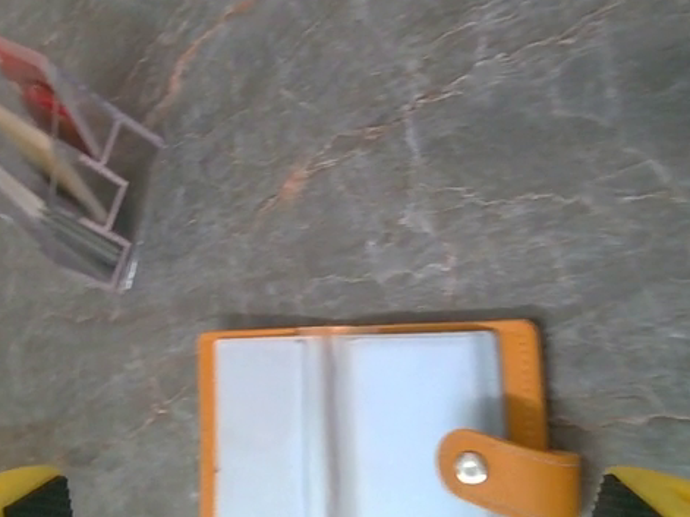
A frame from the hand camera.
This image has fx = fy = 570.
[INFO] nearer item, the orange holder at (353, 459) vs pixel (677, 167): pixel (677, 167)
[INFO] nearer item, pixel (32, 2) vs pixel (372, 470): pixel (372, 470)
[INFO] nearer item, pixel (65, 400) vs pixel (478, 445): pixel (478, 445)
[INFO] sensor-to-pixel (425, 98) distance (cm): 21.4
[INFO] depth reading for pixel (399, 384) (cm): 20.2
